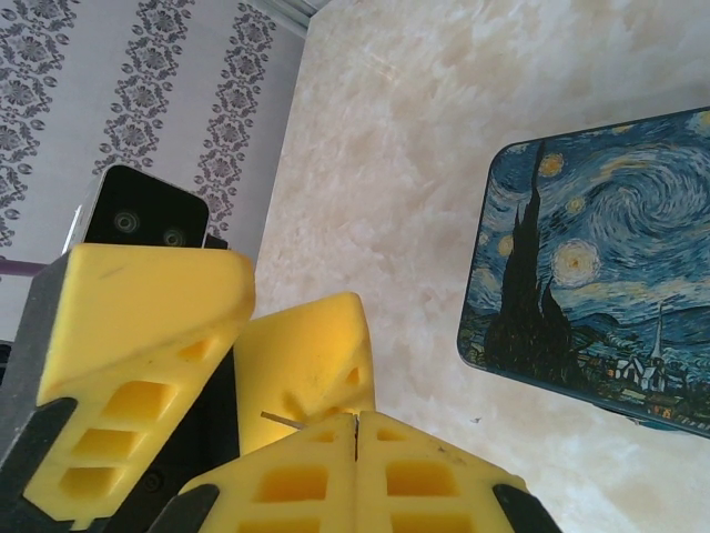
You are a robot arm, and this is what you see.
Looking through the camera, the surface at (209, 22) is about 68.0cm away.
In this photo, of the surface at (364, 391) and the surface at (146, 150), the one closer to the camera is the surface at (364, 391).
Of the pair the surface at (368, 219) and the surface at (292, 284), the one farther out is the surface at (292, 284).
A straight line from the surface at (364, 391) to the surface at (90, 373) would be 6.2cm long.
The surface at (97, 154) and the surface at (209, 22) sit about 27.6cm from each other.
Depth-wise, of the surface at (90, 373) and the surface at (97, 154), the nearer is the surface at (90, 373).
